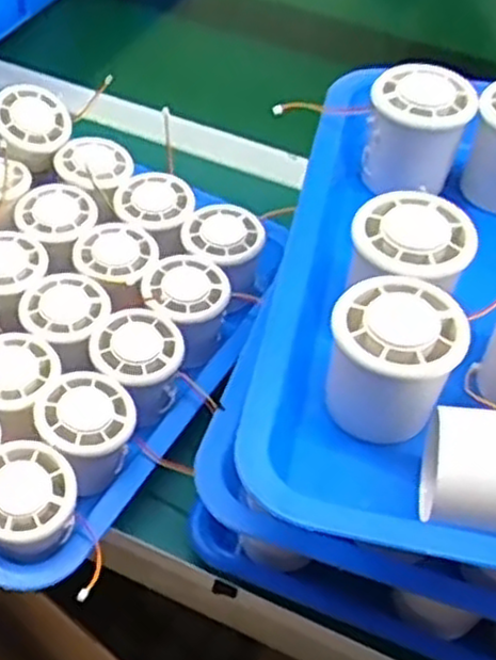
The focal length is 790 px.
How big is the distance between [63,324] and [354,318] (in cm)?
21.5

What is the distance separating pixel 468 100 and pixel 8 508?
0.332 m

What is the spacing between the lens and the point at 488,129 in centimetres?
46.2

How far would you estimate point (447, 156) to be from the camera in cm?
46.8

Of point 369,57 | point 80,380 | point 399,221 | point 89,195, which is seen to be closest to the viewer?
point 399,221

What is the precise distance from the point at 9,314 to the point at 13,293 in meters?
0.015

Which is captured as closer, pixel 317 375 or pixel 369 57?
pixel 317 375

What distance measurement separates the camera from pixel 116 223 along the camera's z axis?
0.557 m

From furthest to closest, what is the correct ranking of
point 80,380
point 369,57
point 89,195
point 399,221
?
point 369,57
point 89,195
point 80,380
point 399,221

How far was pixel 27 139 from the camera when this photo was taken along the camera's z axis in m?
0.576

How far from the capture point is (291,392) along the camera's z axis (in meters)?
0.375

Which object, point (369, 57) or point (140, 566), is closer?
point (140, 566)

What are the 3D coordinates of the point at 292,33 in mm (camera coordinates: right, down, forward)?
(49, -337, 974)

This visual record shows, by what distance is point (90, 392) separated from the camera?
0.453 m

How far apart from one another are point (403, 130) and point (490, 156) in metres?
0.053

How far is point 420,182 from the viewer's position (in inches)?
18.88

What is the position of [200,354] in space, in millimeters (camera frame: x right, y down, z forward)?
(-33, 17, 542)

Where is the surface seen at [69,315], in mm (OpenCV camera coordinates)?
(-112, -9, 497)

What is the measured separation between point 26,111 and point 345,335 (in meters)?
0.357

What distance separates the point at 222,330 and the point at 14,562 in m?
0.223

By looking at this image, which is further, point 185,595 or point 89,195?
point 89,195

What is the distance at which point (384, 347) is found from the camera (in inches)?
13.23

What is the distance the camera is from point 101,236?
0.547 metres
